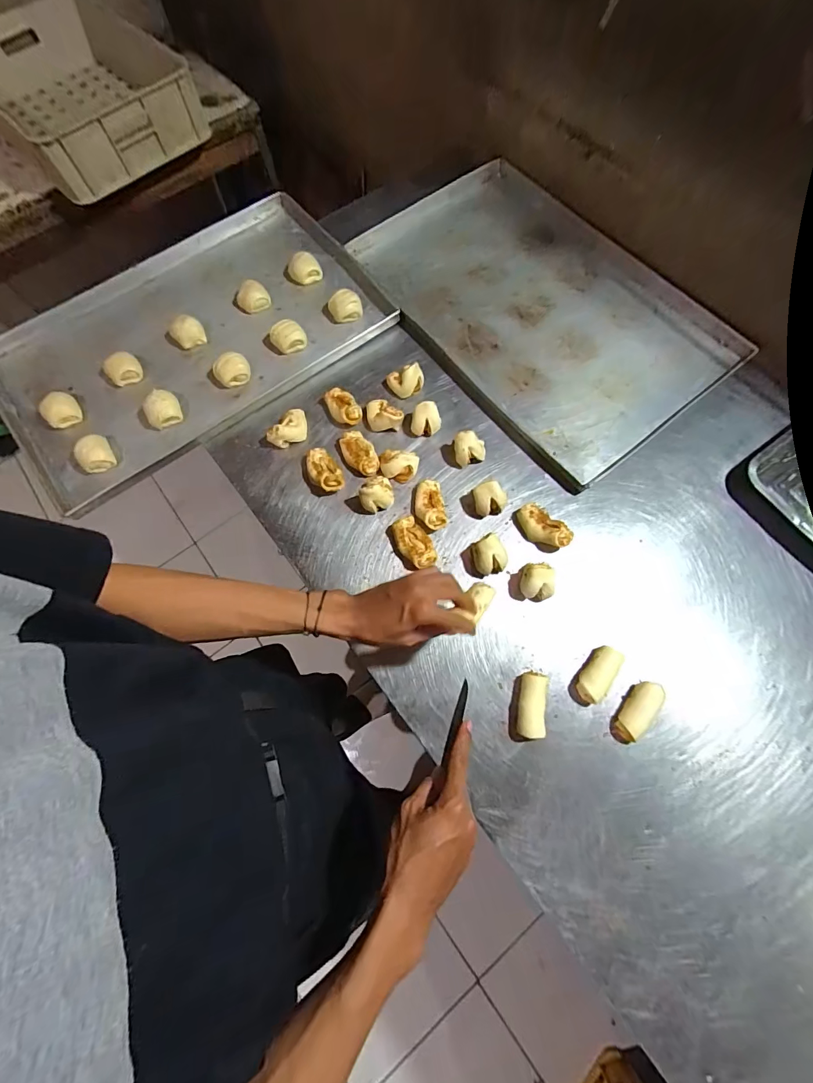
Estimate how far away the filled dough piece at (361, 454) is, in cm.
70.3
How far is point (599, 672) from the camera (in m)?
0.567
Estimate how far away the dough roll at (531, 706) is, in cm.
56.5
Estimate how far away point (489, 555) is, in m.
0.610
